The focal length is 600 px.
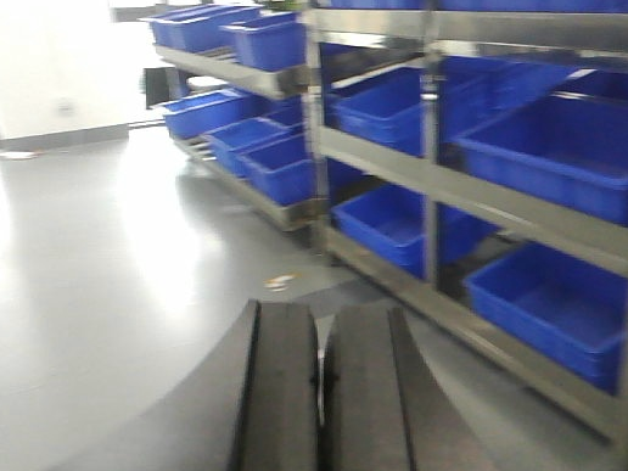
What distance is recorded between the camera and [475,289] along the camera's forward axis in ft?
5.228

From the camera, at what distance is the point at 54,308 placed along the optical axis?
86.03 inches

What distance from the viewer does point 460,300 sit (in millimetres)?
1747

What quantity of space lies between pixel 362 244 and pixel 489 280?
545mm

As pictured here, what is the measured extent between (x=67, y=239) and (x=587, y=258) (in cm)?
228.8

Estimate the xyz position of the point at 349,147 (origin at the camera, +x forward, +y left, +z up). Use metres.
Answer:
(1.957, -0.116, 0.287)

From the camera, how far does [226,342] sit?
0.325 feet

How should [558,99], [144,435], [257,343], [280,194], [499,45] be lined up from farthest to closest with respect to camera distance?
[280,194] → [558,99] → [499,45] → [257,343] → [144,435]

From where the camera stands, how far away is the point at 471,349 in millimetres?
1814

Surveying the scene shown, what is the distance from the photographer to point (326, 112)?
2.051 m

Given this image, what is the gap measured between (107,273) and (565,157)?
175.7 centimetres

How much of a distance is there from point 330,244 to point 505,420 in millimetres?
907

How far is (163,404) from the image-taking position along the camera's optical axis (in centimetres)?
8.4

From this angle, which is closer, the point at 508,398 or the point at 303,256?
the point at 508,398

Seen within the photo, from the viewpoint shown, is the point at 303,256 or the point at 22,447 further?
the point at 303,256

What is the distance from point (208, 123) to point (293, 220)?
1.269 meters

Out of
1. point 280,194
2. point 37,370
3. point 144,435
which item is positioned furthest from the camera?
point 280,194

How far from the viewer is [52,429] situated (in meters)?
1.608

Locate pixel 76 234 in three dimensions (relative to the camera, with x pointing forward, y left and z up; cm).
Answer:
(283.4, 112.4, 0.6)

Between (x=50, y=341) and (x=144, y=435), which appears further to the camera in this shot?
(x=50, y=341)

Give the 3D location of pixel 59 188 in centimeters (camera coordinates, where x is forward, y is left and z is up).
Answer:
(350.8, 149.5, 27.9)

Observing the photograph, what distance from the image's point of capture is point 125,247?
2.666m

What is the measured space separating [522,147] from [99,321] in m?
1.482
